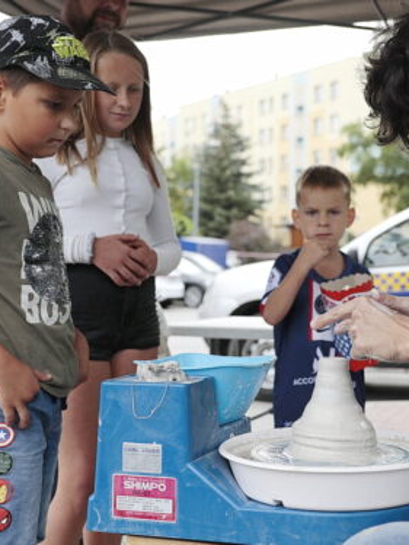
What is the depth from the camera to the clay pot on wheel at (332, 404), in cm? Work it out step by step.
Edge pixels: (334, 356), (334, 464)
True size across the view ~ 21.4 cm
Size in the image = 464 - 356 = 108 px
Focal length ~ 860 px
Depth = focal length * true size / size in the image = 860 * 21.4 / 108 = 170.4 cm
